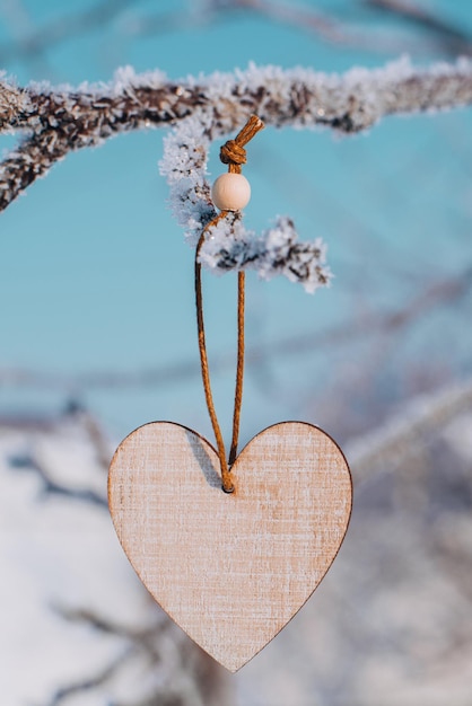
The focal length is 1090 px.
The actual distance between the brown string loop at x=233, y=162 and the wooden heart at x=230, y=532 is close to 124 mm.
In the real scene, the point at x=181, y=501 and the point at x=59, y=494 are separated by 141 mm, point to point.
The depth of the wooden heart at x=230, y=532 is 372 mm.
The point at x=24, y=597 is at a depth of 426 mm.
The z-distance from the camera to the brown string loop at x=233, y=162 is 352 mm.
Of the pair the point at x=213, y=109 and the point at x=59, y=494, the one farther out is the point at x=59, y=494.
